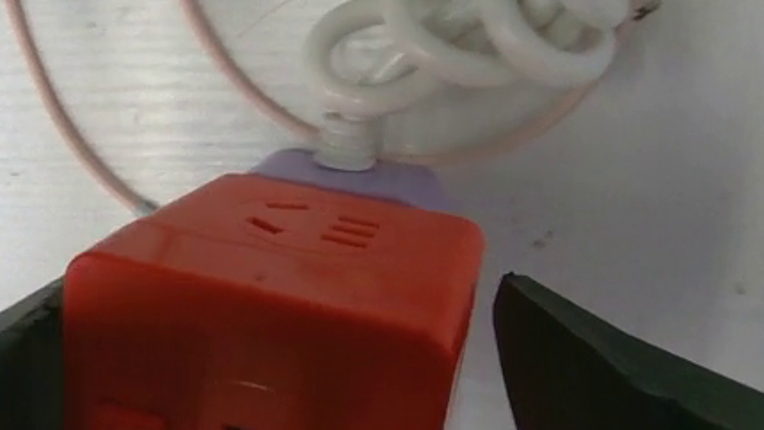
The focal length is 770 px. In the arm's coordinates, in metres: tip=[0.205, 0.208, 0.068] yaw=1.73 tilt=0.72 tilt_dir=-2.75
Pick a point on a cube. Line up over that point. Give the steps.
Cube: at (260, 391)
Spot straight below the gripper: (296, 294)
Offset right in the picture ≈ 0.003 m
Offset up in the picture ≈ -0.002 m
Picture right, in the arm's axes = (cos(yaw), sin(yaw)) = (cos(1.73), sin(1.73)) = (-0.159, 0.987)
Picture up, in the arm's axes = (-sin(yaw), cos(yaw)) = (-0.987, -0.159)
Move = offset right * picture right + offset up * picture up = 0.003 * (-0.159, 0.987) + (-0.002) * (-0.987, -0.159) = (0.001, 0.003) m
Goal = tip + move = (0.205, 0.208) + (0.001, 0.003) = (0.206, 0.211) m
Length of the move = sqrt(0.001^2 + 0.003^2) = 0.003 m
Lined up already (within 0.02 m)? 0.003 < 0.02, so yes
